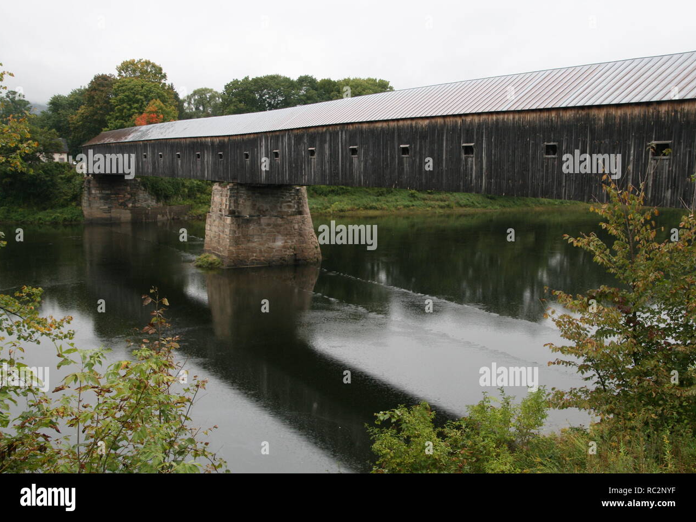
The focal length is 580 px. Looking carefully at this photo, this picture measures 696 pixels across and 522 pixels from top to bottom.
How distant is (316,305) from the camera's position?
17.7m

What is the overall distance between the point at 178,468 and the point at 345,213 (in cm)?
4032

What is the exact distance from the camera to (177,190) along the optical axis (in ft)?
143

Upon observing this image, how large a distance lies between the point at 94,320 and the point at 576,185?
1284 cm

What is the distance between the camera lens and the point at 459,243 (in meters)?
29.6

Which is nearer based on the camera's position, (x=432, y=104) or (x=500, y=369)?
(x=500, y=369)

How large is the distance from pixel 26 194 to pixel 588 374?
1540 inches

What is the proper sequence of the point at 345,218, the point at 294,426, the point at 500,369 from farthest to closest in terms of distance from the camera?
the point at 345,218, the point at 500,369, the point at 294,426

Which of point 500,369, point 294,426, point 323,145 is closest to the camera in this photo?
point 294,426

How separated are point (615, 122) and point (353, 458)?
7502 mm

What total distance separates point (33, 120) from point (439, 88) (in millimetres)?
49351

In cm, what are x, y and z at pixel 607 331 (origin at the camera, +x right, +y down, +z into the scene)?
(327, 89, 727)

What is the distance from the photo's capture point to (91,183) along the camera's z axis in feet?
130

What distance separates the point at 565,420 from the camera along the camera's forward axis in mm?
9713

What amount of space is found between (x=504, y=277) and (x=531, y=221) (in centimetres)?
2004

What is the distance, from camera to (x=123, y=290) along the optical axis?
65.1 feet

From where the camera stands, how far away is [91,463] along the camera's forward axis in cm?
462

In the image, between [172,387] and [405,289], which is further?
[405,289]

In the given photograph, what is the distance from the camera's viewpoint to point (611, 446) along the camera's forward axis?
21.1 feet

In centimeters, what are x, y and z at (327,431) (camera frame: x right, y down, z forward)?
(-34, 282, 958)

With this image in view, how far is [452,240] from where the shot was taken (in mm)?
30627

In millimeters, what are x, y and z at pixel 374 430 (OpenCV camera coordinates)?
(382, 2469, 8406)

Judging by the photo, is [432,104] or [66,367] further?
[432,104]
